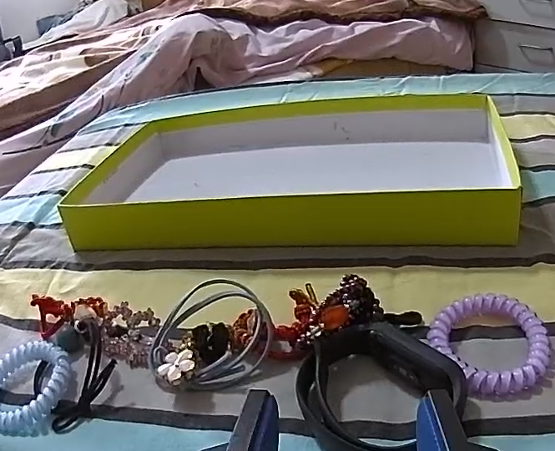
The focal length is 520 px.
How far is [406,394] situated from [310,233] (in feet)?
0.373

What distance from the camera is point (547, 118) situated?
0.382 metres

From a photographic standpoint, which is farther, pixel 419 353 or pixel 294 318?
pixel 294 318

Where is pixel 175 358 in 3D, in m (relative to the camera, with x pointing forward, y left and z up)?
(0.210, 0.044, -0.055)

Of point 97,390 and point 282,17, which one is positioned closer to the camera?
point 97,390

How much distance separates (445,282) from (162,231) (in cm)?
16.4

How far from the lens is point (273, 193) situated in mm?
342

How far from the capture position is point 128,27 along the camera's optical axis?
2.000 m

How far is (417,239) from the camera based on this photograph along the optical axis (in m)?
0.263

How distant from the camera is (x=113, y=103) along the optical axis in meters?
0.820

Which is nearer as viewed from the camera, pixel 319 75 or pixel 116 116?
pixel 116 116

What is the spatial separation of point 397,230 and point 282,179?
11.6cm

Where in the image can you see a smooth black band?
[376, 406]

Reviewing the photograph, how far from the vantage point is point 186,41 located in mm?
905

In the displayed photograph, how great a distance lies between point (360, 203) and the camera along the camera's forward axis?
0.845 feet

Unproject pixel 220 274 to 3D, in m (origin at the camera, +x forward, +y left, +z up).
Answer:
(0.277, 0.031, -0.026)

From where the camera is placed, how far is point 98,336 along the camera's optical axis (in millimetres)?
241

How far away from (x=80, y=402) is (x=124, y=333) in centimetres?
4.3
